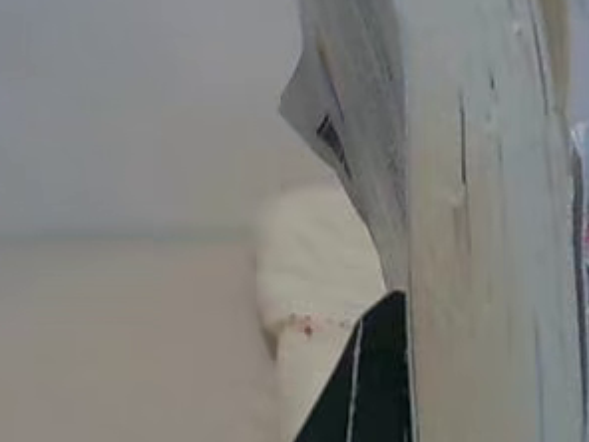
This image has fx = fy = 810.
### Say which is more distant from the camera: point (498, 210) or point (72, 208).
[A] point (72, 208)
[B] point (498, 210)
[A]

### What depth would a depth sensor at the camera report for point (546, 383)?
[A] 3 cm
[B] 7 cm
[B]

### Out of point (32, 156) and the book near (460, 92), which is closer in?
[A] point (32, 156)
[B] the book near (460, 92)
[B]

